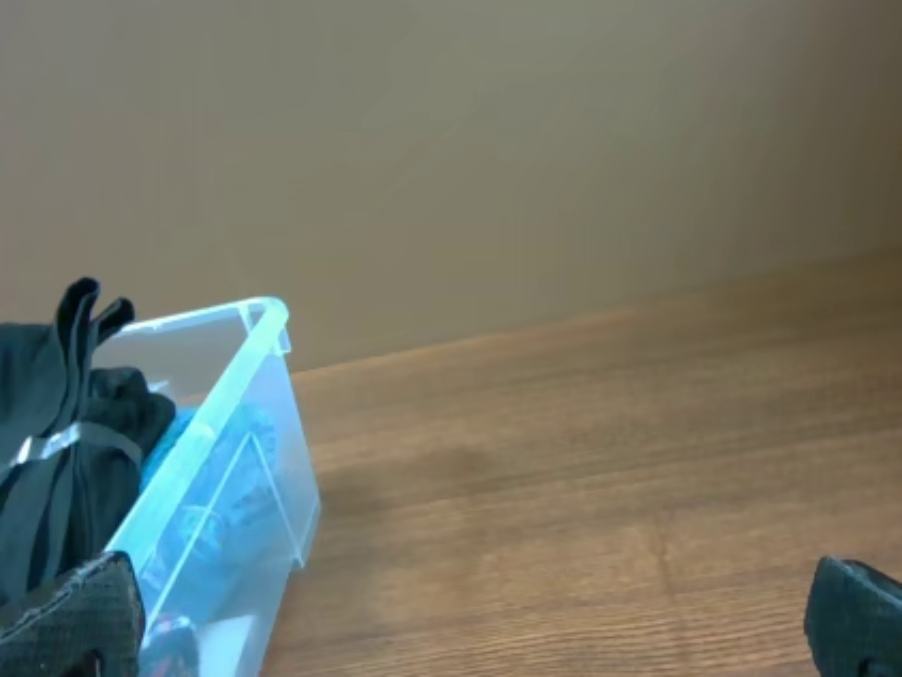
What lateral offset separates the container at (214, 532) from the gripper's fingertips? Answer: left by 123 millimeters
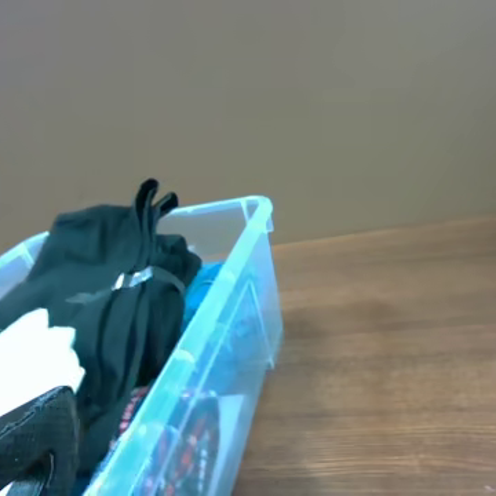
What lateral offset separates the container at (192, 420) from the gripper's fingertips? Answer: left by 63 millimeters
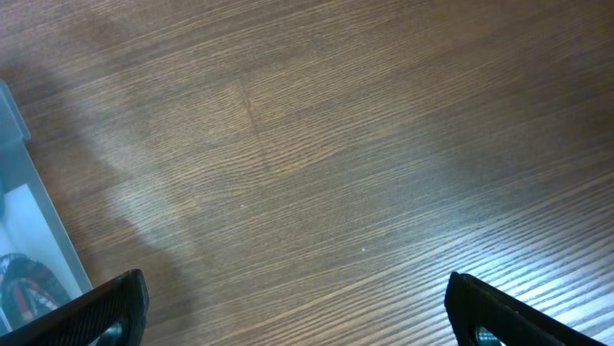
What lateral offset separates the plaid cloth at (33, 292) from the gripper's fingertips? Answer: left by 212 millimeters
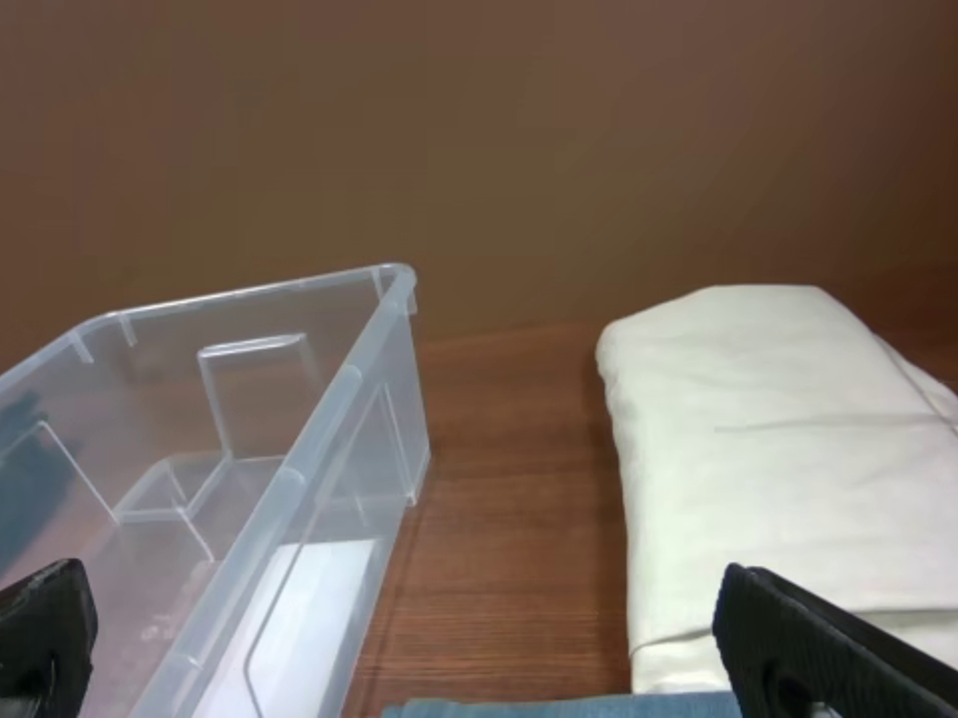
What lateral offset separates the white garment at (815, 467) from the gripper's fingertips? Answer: right by 187 millimeters
